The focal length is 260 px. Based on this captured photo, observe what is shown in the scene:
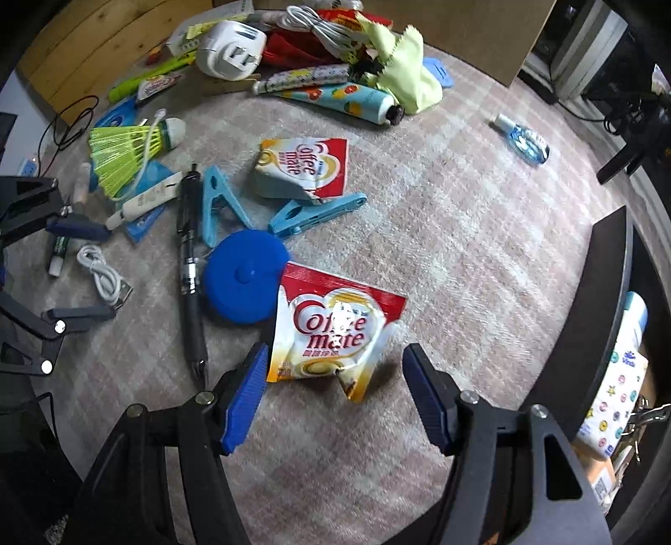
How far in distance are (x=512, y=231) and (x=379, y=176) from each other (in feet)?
0.317

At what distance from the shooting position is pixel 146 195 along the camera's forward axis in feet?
0.451

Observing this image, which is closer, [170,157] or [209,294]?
[209,294]

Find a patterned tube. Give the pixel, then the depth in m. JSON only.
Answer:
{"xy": [347, 98], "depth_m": 0.146}

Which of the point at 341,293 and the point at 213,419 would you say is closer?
the point at 213,419

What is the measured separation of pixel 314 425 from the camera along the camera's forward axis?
4.74 inches

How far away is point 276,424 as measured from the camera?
0.120 m

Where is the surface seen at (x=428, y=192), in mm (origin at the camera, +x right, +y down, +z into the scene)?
(57, -53, 147)

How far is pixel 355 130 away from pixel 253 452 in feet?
0.699

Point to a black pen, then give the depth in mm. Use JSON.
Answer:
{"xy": [188, 260], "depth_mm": 130}

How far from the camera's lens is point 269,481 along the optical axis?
112 mm

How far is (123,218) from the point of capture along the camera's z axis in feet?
0.434

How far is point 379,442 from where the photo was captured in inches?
4.63

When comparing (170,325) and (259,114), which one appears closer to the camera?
(170,325)

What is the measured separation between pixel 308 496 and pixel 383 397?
0.077 meters

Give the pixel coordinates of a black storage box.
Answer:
[604, 310]

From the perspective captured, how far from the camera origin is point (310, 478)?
0.113 meters

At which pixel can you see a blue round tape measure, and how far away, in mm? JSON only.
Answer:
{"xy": [245, 283], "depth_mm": 123}

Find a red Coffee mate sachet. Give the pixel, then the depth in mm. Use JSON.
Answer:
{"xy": [331, 330], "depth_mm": 115}

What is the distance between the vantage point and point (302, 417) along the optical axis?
0.398ft

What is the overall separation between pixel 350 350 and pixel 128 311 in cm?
14.8

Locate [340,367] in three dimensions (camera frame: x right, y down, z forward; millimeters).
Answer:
(2, 40, 113)
